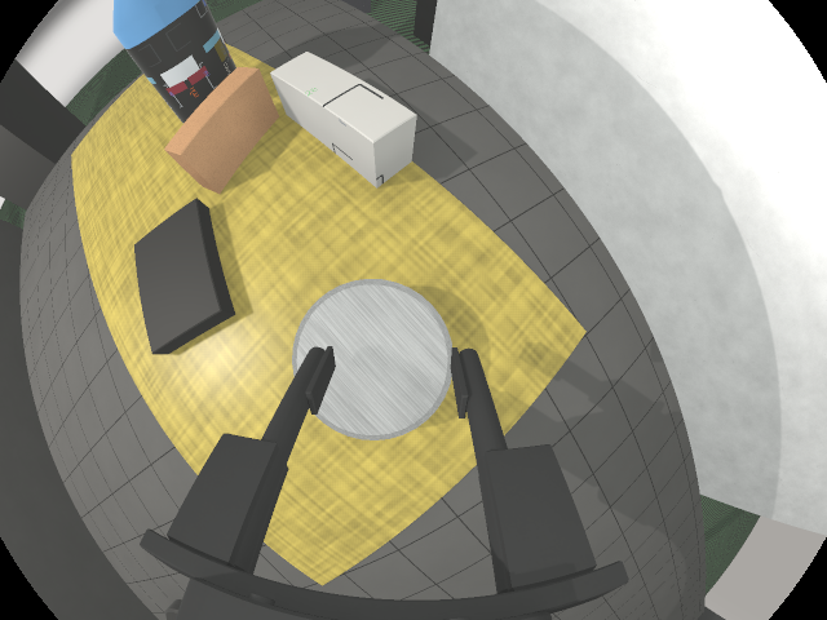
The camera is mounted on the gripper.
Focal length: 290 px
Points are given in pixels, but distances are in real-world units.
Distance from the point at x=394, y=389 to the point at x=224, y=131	209 mm
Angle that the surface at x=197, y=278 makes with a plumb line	90°
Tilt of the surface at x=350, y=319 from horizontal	0°
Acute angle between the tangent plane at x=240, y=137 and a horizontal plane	90°
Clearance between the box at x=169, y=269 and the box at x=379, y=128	99 mm
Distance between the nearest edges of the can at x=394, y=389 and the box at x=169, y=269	57 mm
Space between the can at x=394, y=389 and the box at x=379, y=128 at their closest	73 mm
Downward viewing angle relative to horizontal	81°
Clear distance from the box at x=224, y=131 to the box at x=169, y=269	14 mm
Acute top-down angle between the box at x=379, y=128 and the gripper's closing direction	44°
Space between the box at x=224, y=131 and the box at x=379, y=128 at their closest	7 mm
